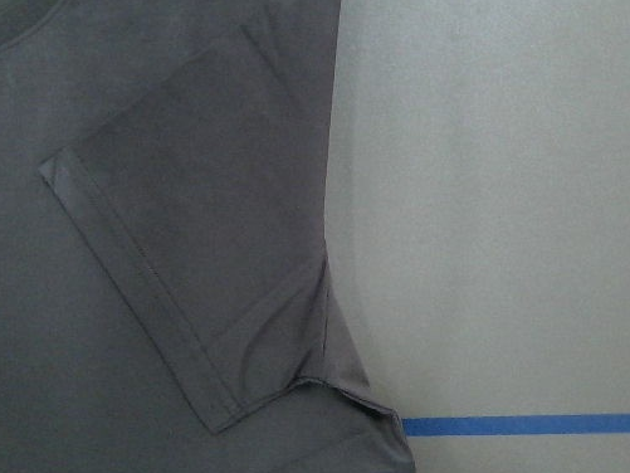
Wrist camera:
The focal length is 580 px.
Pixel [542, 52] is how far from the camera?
30.0 centimetres
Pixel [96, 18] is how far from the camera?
32.4 centimetres
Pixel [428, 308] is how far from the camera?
30.1 centimetres
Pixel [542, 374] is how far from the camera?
29.4 centimetres
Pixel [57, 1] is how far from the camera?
32.6 centimetres
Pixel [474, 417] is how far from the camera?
29.7 centimetres
